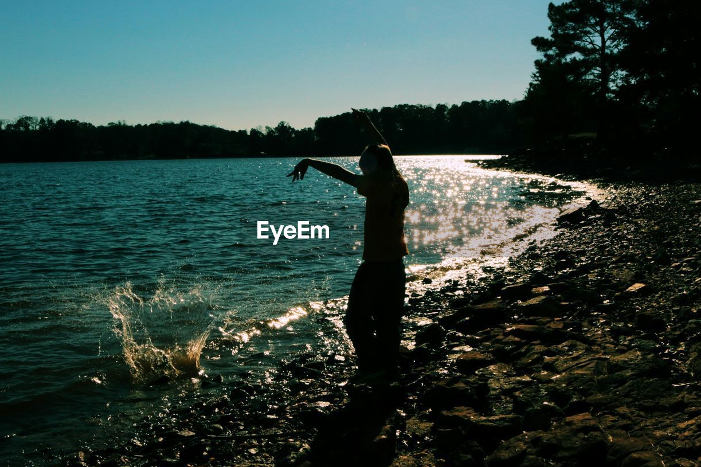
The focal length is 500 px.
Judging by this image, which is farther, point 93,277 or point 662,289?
point 93,277

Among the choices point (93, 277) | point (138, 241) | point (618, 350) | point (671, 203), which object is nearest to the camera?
point (618, 350)

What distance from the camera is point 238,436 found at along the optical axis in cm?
498

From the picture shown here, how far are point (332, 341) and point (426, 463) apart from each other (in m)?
4.07

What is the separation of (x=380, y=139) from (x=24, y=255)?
15.6 metres

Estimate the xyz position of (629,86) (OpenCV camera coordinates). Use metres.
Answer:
(19.36, -10.20, 34.75)

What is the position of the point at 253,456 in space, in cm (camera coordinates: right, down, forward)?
(-90, 208, 466)

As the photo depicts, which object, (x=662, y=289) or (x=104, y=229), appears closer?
(x=662, y=289)

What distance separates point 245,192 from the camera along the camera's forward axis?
159 feet

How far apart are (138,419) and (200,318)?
393cm

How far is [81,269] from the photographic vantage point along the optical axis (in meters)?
14.8

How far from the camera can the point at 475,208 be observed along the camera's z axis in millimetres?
28692

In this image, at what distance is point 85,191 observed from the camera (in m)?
50.3

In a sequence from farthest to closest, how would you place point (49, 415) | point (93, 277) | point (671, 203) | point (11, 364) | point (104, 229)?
point (104, 229)
point (671, 203)
point (93, 277)
point (11, 364)
point (49, 415)

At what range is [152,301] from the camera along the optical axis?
1110cm

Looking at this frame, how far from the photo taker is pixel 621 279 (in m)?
8.03

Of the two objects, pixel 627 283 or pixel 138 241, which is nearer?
pixel 627 283

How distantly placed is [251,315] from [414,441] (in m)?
5.93

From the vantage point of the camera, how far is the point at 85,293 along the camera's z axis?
12.0m

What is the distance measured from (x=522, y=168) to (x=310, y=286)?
183ft

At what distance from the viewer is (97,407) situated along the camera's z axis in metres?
6.32

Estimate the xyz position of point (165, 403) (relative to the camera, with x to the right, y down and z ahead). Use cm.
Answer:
(-232, 214, 629)

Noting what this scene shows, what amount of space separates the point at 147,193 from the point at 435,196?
2739cm
